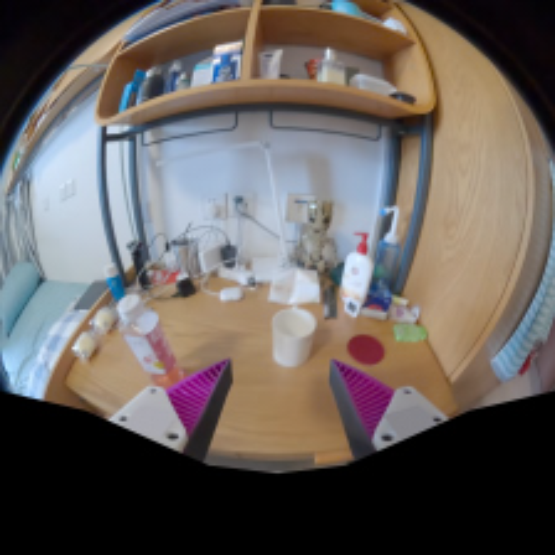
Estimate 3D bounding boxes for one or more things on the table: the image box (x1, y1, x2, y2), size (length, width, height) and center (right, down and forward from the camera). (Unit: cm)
- white cup: [273, 307, 317, 367]; [7.5, 7.5, 9.0]; [3.1, 11.6, 39.4] cm

